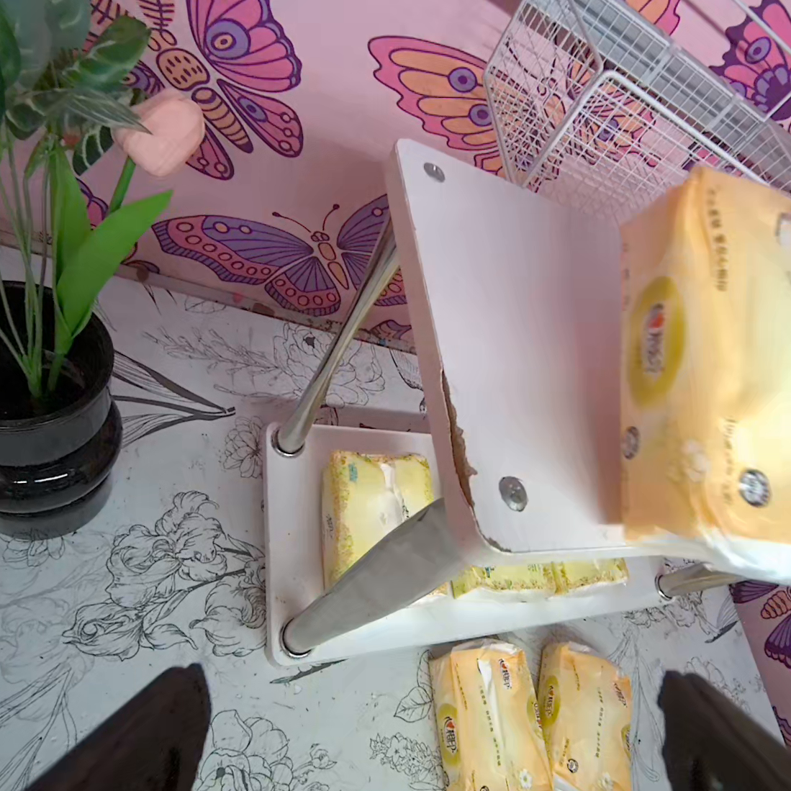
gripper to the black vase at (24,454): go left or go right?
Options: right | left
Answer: left
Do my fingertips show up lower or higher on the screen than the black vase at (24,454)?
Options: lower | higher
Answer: lower
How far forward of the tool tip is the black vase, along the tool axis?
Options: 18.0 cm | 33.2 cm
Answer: 18.0 cm
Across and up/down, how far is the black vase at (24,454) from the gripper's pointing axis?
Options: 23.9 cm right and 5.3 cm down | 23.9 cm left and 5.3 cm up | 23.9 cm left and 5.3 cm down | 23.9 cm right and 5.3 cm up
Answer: 23.9 cm left and 5.3 cm down
